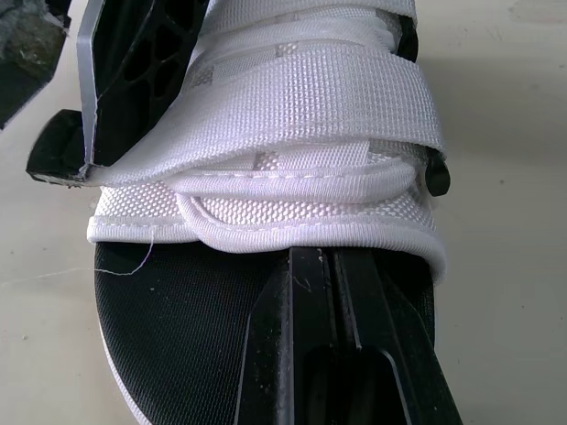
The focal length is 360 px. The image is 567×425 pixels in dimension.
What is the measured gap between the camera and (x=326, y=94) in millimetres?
84

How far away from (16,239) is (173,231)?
80mm

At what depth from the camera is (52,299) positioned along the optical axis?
0.114 metres

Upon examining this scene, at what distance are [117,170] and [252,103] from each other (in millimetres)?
39

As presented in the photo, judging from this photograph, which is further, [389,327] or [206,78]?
[206,78]

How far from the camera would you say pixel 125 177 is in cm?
9.2

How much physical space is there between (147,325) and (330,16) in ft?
0.323

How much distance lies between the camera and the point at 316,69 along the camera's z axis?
0.088m

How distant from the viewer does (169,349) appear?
0.087m

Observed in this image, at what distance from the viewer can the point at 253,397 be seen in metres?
0.053

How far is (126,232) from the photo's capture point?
97 millimetres

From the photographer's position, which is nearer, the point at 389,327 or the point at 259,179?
the point at 389,327

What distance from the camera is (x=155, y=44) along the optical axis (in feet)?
0.292

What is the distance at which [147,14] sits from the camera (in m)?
0.084

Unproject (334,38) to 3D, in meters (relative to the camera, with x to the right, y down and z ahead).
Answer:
(0.014, -0.048, 0.098)

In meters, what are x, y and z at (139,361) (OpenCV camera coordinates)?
(-0.034, 0.036, 0.086)

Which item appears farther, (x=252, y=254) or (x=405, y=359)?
(x=252, y=254)

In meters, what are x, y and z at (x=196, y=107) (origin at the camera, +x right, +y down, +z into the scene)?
(-0.023, -0.027, 0.094)

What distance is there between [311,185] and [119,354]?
0.062m

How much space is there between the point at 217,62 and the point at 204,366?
0.080m

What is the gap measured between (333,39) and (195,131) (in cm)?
4.6
